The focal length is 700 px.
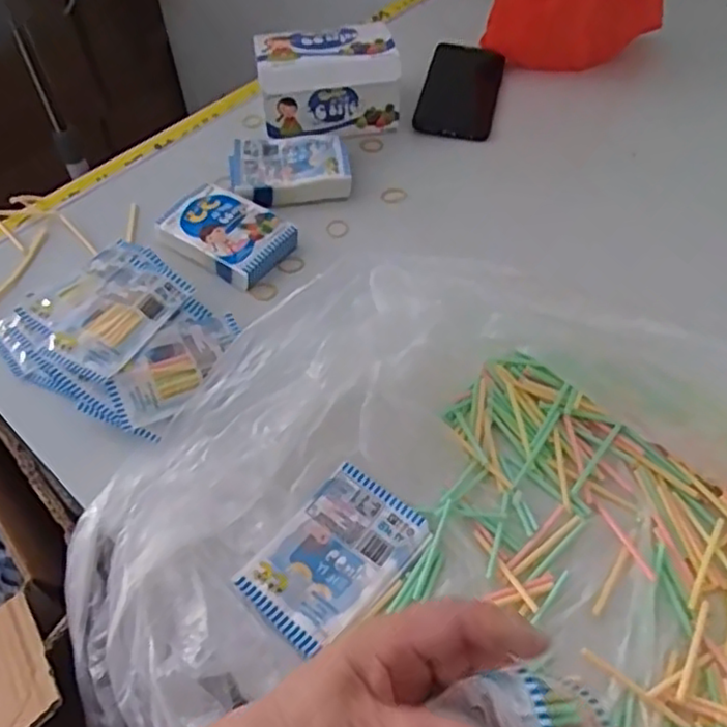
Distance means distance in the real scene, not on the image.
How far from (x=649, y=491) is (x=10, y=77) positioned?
118.3 cm

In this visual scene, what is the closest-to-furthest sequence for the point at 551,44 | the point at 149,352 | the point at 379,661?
the point at 379,661, the point at 149,352, the point at 551,44

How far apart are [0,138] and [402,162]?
2.941 feet

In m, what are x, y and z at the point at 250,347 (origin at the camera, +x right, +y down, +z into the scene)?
(-0.078, -0.011, 0.481)

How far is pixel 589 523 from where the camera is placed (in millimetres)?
440

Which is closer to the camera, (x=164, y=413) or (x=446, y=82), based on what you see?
(x=164, y=413)

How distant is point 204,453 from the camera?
0.449 m

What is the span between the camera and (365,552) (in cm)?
43.1

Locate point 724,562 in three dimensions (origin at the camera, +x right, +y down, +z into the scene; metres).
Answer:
(0.218, 0.120, 0.423)

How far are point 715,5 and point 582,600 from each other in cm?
76.5

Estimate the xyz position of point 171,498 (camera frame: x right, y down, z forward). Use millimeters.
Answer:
(-120, 85, 438)

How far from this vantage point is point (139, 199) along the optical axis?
0.691 meters

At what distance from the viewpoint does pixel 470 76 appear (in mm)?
742

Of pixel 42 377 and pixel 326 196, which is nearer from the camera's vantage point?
pixel 42 377

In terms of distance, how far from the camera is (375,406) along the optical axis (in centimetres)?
45.5

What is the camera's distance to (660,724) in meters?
0.374

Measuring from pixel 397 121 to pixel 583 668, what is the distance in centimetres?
52.8

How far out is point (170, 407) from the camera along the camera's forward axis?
48.7cm

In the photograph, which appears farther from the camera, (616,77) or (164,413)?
(616,77)

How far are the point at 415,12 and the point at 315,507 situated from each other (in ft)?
2.179

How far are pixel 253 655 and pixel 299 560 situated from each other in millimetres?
59

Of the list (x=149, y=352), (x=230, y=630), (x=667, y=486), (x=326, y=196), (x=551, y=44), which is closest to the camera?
(x=230, y=630)

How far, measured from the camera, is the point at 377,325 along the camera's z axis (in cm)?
46.2
